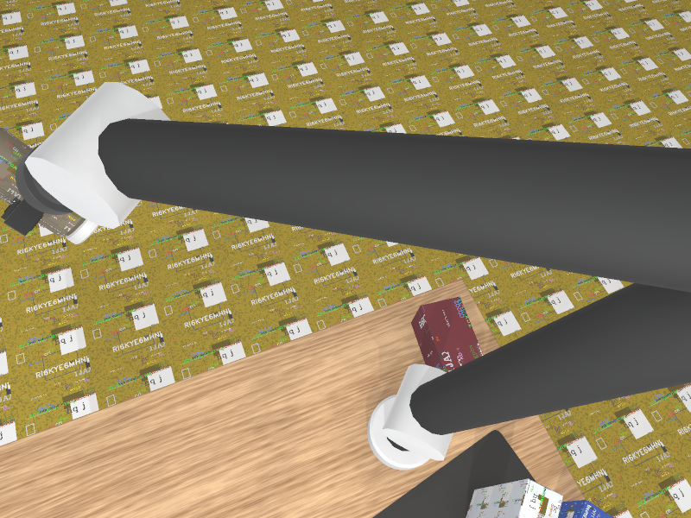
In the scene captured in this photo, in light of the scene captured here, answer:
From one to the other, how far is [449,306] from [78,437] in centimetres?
55.6

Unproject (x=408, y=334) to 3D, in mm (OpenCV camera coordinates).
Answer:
(101, 121, 814)

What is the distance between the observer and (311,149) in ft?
0.90

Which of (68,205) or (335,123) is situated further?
(335,123)

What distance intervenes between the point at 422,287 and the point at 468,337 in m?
0.92

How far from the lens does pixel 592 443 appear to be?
146.5cm

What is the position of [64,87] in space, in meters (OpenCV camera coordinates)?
(-1.056, -0.644, 1.913)

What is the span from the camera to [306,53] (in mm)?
2106

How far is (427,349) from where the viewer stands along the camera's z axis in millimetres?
770

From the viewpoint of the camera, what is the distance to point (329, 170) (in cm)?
26.5

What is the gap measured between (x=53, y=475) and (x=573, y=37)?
2514mm

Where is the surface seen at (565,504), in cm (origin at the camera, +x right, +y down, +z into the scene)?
(29.7, 33.2, 68.9)

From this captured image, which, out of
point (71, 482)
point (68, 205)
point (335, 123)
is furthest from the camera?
point (335, 123)

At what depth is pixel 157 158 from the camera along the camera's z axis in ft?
1.07

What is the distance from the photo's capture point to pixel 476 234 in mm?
234

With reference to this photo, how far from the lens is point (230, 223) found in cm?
170.2

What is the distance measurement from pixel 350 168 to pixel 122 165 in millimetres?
178

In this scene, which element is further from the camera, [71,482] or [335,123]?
[335,123]

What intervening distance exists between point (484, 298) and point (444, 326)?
95.7cm

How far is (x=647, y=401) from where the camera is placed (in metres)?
1.54

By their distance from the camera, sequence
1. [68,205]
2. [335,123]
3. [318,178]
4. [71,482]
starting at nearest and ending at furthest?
[318,178] < [68,205] < [71,482] < [335,123]

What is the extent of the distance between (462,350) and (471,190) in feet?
1.77
